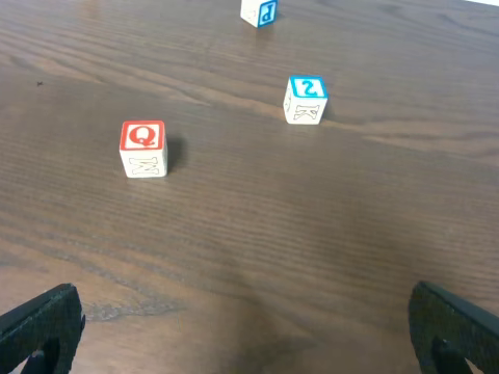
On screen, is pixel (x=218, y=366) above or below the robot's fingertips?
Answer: Below
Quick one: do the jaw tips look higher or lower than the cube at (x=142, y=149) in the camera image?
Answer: Lower
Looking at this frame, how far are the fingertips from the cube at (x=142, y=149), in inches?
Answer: About 7 inches
